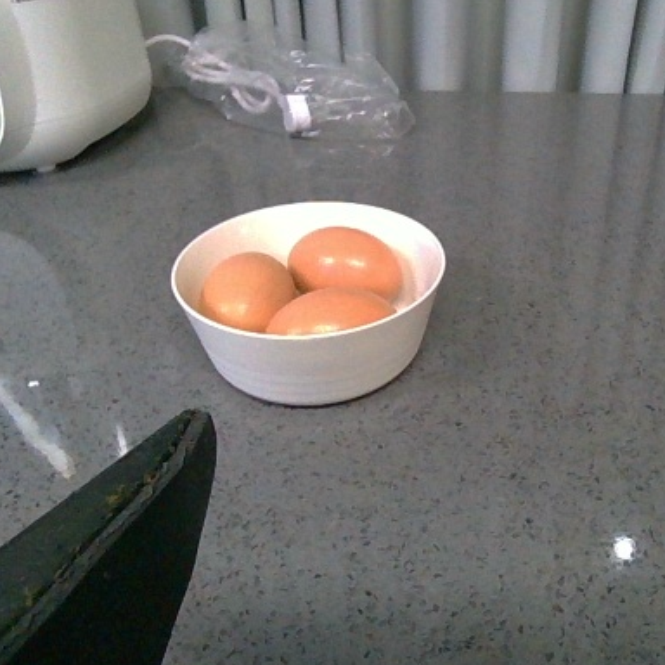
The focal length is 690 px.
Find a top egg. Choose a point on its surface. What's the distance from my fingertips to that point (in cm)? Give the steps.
Where the fingertips would meet: pixel (481, 433), depth ≈ 10.0 cm
Top egg: pixel (331, 257), depth ≈ 32.7 cm
Ahead = object depth − fingertip depth = 32.7 − 10.0 = 22.7 cm
Right of the fingertips ≈ -5.3 cm
Down from the fingertips ≈ -3.3 cm
Straight-line distance = √(ahead² + right² + down²) = √(22.7² + (-5.3)² + (-3.3)²) = 23.5 cm
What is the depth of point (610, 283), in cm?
38.4
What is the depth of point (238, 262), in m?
0.312
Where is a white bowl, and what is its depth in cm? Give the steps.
Pixel: (319, 369)
Opposite edges: (179, 303), (432, 303)
Apparent size = 432 − 179 = 253 px
Actual size ≈ 10.7 cm
Depth = focal length × actual size / apparent size = 690 × 10.7 / 253 = 29.2 cm
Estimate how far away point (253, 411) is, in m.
0.290
